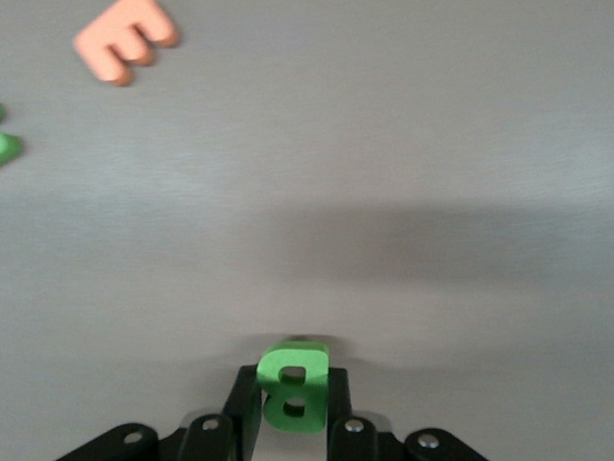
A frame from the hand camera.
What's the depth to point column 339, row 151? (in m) About 0.165 m.
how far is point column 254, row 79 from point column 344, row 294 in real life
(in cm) About 8.9 cm.
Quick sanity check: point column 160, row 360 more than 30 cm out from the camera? No.
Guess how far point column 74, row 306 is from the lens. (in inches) About 6.8 in.
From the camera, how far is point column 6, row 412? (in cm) About 17.6 cm.
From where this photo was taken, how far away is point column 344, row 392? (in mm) About 138 mm.
